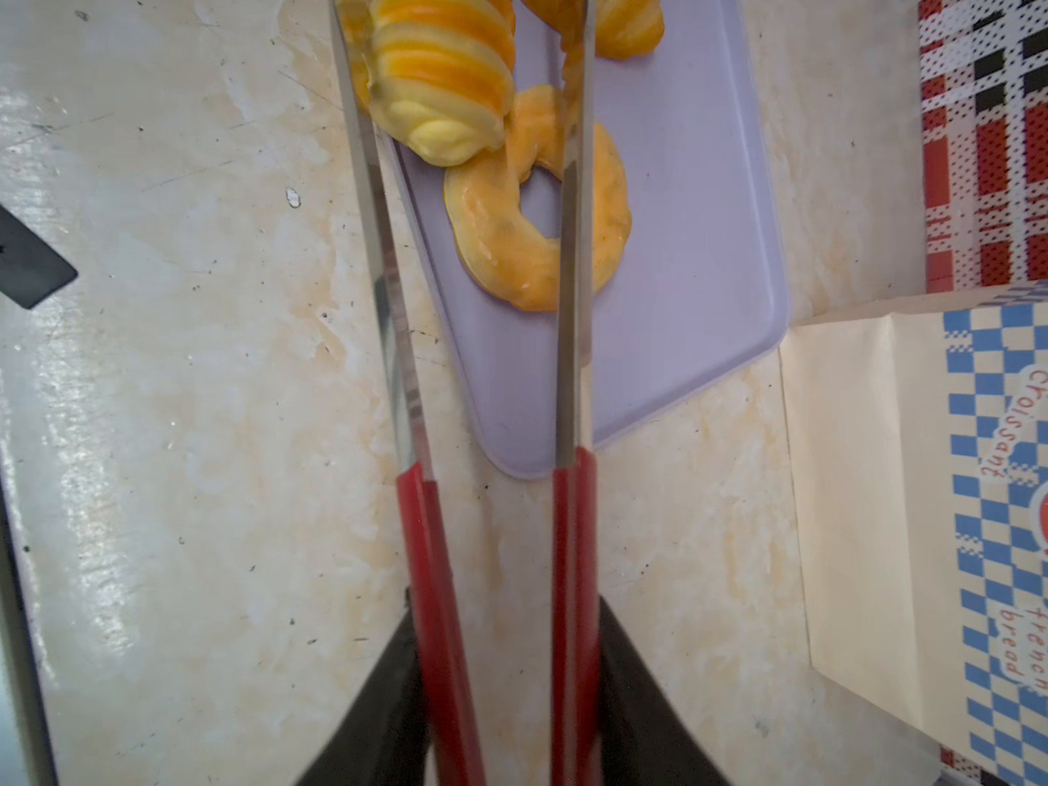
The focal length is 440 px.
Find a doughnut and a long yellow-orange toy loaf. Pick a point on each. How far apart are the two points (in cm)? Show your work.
Doughnut: at (507, 255), depth ≈ 20.7 cm
Long yellow-orange toy loaf: at (441, 44), depth ≈ 16.1 cm
Gap in the image plane ≈ 6.4 cm
Depth gap = 20.7 - 16.1 = 4.6 cm
Straight-line distance = sqrt(gap in the image plane^2 + depth gap^2) = sqrt(6.4^2 + 4.6^2) = 7.9 cm
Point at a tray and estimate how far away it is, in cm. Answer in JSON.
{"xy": [690, 312], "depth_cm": 29.9}
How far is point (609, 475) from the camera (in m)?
0.274
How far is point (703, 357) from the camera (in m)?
0.305
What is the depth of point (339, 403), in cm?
20.3
